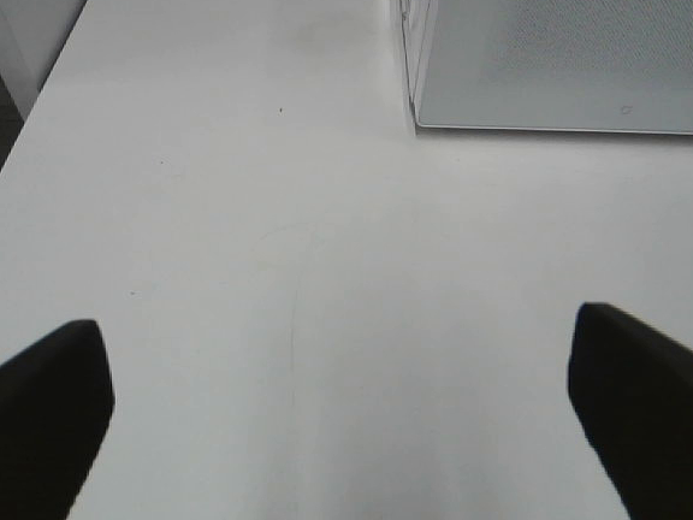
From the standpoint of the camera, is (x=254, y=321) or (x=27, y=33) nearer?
(x=254, y=321)

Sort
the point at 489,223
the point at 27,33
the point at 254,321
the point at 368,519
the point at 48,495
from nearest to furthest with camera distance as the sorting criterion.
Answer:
1. the point at 48,495
2. the point at 368,519
3. the point at 254,321
4. the point at 489,223
5. the point at 27,33

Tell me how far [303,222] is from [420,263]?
0.100 metres

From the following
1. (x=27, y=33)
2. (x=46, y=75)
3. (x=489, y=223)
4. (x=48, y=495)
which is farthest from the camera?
(x=46, y=75)

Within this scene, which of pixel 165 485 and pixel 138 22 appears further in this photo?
pixel 138 22

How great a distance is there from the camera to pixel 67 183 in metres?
0.498

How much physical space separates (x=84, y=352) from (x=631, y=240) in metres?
0.463

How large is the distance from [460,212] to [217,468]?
0.896 feet

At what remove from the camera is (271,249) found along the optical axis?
46.3 cm

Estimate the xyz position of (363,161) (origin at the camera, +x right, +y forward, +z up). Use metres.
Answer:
(0.016, 0.527, 0.088)

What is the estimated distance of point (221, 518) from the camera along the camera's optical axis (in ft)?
1.122

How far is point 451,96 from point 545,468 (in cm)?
30.0

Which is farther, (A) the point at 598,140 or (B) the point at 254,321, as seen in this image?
(A) the point at 598,140

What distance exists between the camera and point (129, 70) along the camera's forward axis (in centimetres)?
59.6

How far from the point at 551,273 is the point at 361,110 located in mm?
240

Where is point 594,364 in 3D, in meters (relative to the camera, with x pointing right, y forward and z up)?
(0.047, 0.114, -0.020)

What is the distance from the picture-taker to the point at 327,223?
1.578ft

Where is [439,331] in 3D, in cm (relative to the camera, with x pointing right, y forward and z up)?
(6.6, 42.3, -5.1)

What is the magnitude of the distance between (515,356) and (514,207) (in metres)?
0.142

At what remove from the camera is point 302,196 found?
1.633 feet

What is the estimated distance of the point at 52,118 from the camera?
54.7cm

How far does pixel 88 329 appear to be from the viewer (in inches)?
4.46

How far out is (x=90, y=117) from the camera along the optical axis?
55.0cm
